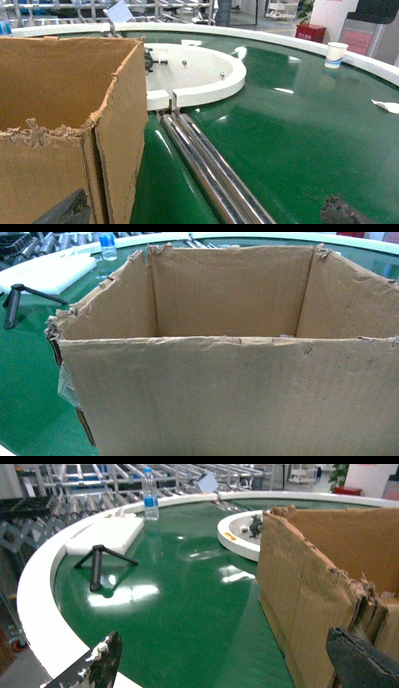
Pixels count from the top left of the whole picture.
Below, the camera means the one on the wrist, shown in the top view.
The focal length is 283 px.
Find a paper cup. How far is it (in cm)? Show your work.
Location: (334, 53)
Opposite edges: (334, 68), (338, 43)
Size in the image = √((338 - 334)² + (68 - 43)²) = 25 px
Actual size ≈ 9.7 cm
Depth = focal length · actual size / size in the image = 283 · 9.7 / 25 = 109.8 cm
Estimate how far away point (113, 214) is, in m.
0.226
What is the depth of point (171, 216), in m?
0.403
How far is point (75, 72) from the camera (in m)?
0.479
